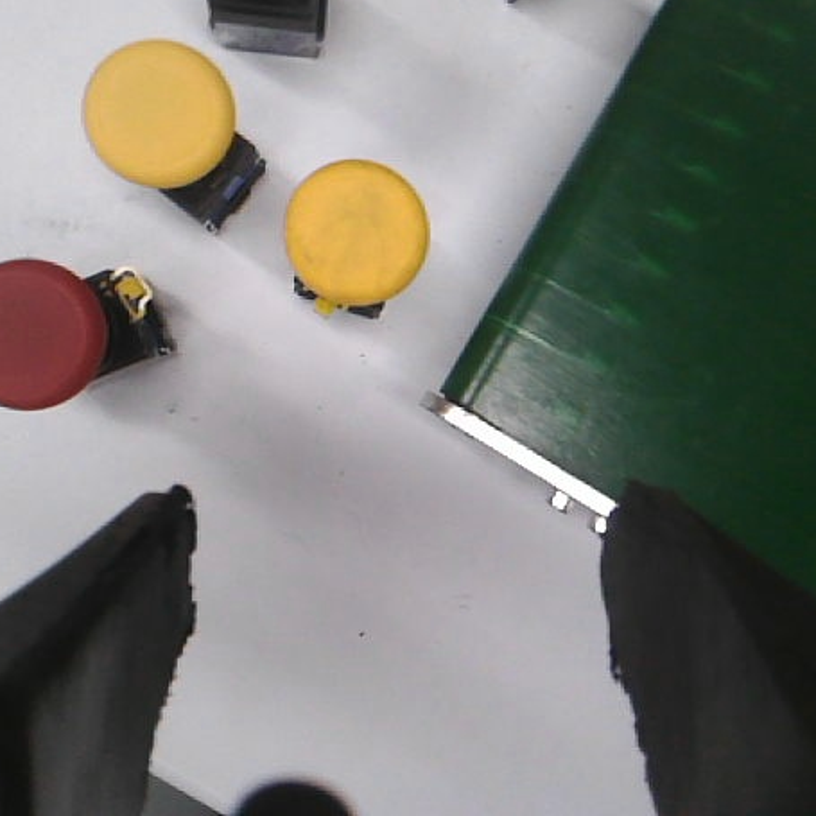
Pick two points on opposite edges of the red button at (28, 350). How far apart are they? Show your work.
Actual span ≈ 3.7 cm
Edge pixels: (28, 260), (28, 409)
Apparent span = 409 - 260 = 149 px
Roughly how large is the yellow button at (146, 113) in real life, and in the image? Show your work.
Actual span ≈ 3.7 cm
Edge pixels: (85, 113), (234, 113)
Apparent span = 234 - 85 = 149 px
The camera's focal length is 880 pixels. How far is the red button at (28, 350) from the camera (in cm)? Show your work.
Depth = focal length * actual span / apparent span = 880 * 3.7 / 149 = 21.9 cm
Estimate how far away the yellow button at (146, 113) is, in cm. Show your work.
Depth = focal length * actual span / apparent span = 880 * 3.7 / 149 = 21.9 cm
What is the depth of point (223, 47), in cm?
30.0
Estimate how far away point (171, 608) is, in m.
0.111
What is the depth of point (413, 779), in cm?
30.0
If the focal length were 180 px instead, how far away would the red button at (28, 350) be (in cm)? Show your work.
Depth = focal length * actual span / apparent span = 180 * 3.7 / 149 = 4.5 cm
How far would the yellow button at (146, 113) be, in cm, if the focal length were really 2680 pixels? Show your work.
Depth = focal length * actual span / apparent span = 2680 * 3.7 / 149 = 66.6 cm
